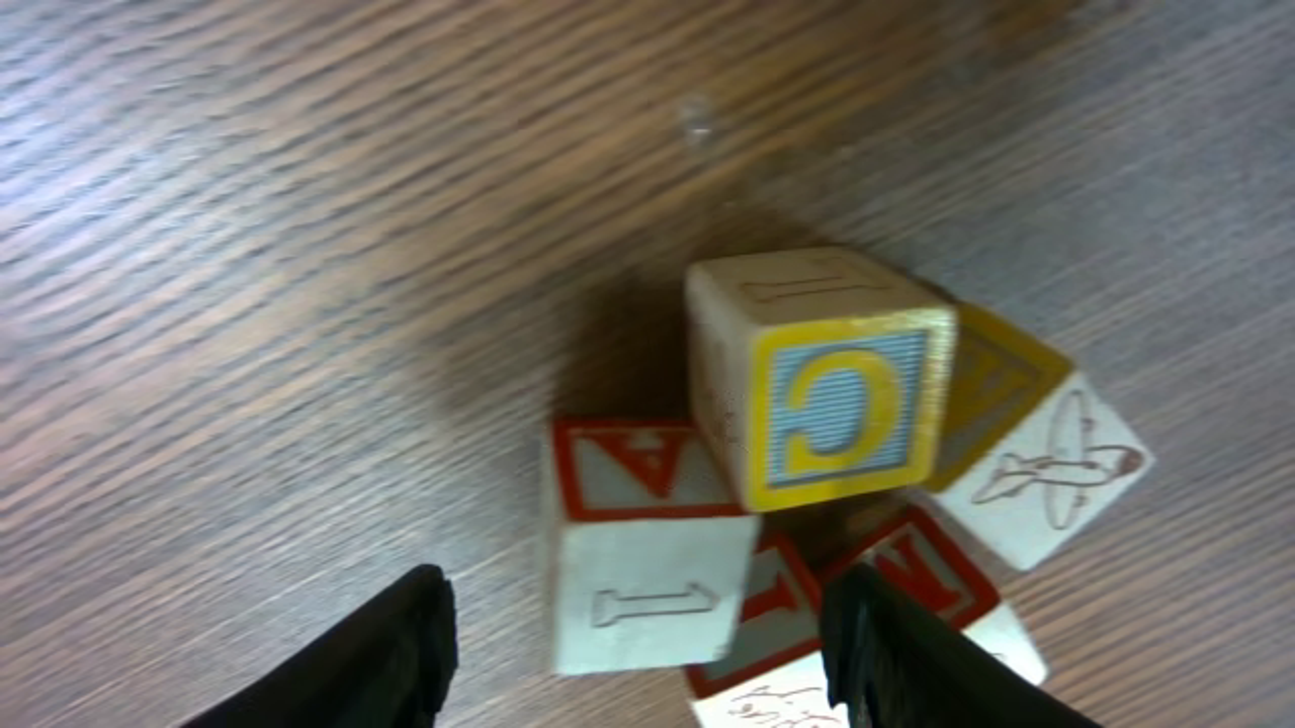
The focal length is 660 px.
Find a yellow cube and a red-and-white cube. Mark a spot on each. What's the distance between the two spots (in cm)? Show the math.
Yellow cube: pixel (820, 346), depth ≈ 8.4 cm
Red-and-white cube: pixel (650, 528), depth ≈ 9.2 cm
Offset across the image ≈ 3.3 cm
Depth offset = 9.2 - 8.4 = 0.8 cm
Distance = sqrt(offset across the image^2 + depth offset^2) = sqrt(3.3^2 + 0.8^2) = 3.4 cm
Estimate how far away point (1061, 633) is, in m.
0.176
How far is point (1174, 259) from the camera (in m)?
0.128
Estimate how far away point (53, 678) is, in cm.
11.8
